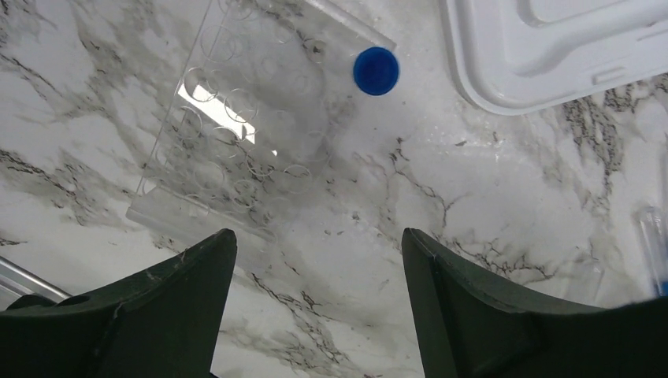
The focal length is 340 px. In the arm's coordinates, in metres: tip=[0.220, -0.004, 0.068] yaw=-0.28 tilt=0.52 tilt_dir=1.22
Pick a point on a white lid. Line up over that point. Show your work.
White lid: at (541, 53)
Going straight down, the gripper lands at: (319, 191)
Gap right in the picture ≈ 0.108 m
Gap up in the picture ≈ 0.077 m
Picture right, in the arm's axes = (cos(yaw), sin(yaw)) = (cos(-0.28), sin(-0.28)) = (0.961, -0.276)
Picture up, in the arm's axes = (-sin(yaw), cos(yaw)) = (0.276, 0.961)
Move = gap right × picture right + gap up × picture up = 0.108 × (0.961, -0.276) + 0.077 × (0.276, 0.961) = (0.125, 0.044) m
Goal = tip + move = (0.220, -0.004) + (0.125, 0.044) = (0.345, 0.040) m
Distance to move = √(0.125² + 0.044²) = 0.133 m
Lined up to begin with (within 0.02 m)? 0.133 ≥ 0.02, so no
